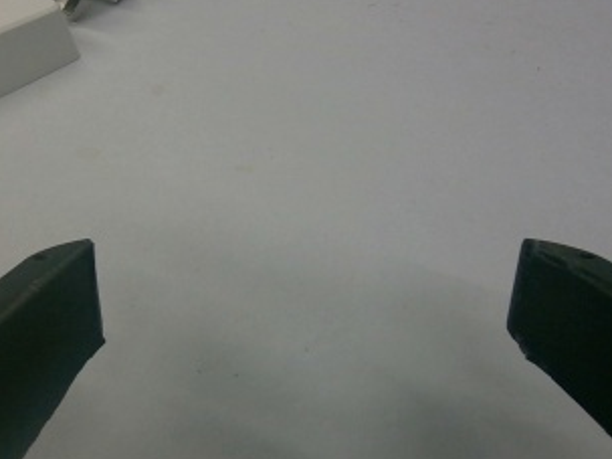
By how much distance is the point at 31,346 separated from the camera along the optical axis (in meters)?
0.062

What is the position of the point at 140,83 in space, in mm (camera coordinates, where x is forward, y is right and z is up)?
(180, -70, 62)

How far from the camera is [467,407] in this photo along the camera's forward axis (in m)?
0.115

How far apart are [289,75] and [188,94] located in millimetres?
45

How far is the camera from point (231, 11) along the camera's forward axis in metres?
0.220

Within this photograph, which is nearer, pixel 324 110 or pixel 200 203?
pixel 200 203

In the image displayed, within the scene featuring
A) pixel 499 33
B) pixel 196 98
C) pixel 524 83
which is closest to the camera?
pixel 196 98

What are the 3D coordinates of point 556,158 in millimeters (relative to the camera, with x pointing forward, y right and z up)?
(174, 93, 27)

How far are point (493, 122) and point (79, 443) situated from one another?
0.180m

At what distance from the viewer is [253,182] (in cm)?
15.3

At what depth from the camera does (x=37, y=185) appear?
0.471ft

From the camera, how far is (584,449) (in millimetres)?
113

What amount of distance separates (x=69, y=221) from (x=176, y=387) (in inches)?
2.63

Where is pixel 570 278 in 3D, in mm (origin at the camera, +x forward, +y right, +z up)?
(78, 44, -8)

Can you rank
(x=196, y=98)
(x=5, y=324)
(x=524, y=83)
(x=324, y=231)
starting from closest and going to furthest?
(x=5, y=324) < (x=324, y=231) < (x=196, y=98) < (x=524, y=83)

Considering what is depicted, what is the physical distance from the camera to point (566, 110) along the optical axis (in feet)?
0.630

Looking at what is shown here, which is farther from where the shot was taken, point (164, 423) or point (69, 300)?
point (164, 423)

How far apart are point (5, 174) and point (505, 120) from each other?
0.192m

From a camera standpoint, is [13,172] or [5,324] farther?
[13,172]

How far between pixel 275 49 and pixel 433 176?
9.6 cm

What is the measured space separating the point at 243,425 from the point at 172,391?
0.020m

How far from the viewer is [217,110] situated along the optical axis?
174mm

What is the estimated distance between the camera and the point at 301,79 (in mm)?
190
